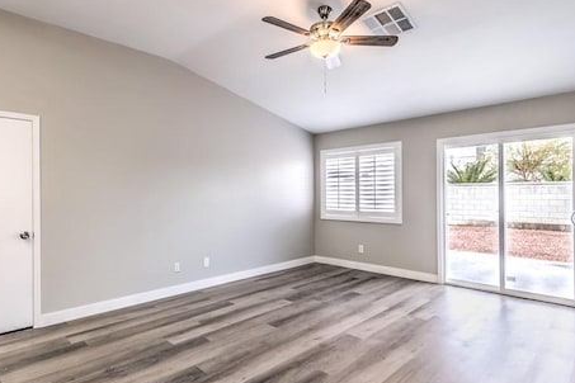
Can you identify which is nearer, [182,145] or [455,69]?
[455,69]

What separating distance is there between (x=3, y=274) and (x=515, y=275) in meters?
5.97

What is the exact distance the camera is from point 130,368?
265 cm

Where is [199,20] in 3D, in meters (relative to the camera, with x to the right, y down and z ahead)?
(-0.92, -1.78, 3.61)

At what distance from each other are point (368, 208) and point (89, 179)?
4.31 metres

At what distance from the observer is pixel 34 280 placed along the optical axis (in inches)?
138

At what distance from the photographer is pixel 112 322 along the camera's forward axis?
3.61m

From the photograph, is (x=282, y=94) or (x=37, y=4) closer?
(x=37, y=4)

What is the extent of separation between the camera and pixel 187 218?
4764mm

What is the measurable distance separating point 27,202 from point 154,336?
6.29 ft

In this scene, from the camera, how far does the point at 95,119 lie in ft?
13.0

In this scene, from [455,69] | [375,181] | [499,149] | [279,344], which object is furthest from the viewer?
[375,181]

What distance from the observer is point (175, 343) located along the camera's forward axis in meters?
3.11

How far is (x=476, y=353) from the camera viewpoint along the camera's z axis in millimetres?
2843

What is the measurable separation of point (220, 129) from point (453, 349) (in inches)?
162

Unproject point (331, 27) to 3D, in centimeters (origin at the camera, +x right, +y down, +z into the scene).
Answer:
(35, -131, 275)

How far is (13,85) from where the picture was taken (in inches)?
136

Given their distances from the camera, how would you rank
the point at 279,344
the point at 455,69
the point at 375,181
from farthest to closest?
the point at 375,181 > the point at 455,69 > the point at 279,344

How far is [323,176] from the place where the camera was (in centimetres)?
670

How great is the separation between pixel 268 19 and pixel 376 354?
2865 millimetres

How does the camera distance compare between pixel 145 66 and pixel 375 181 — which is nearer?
pixel 145 66

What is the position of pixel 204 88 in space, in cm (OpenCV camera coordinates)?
(-121, -150, 501)

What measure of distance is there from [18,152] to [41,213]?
0.65 m
